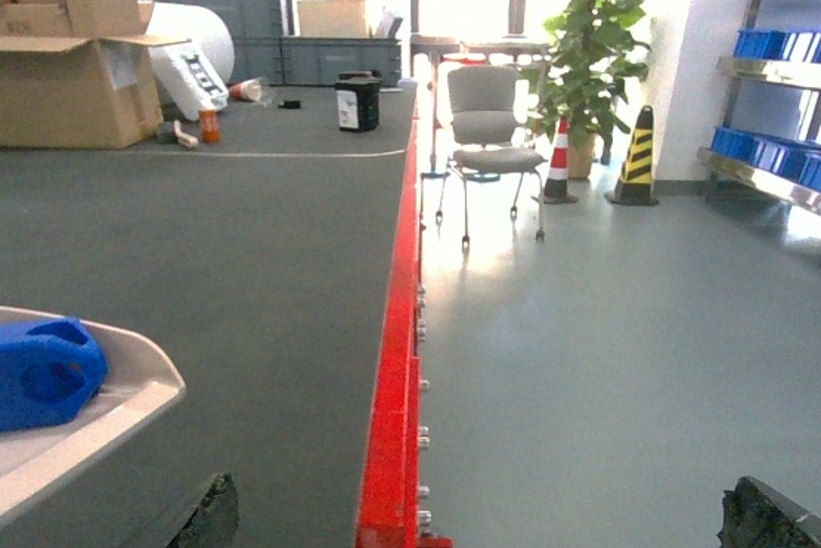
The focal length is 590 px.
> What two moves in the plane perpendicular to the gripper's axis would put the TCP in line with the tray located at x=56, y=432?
Left 18.8 centimeters, down 10.1 centimeters.
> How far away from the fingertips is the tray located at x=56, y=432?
26.0 centimeters.
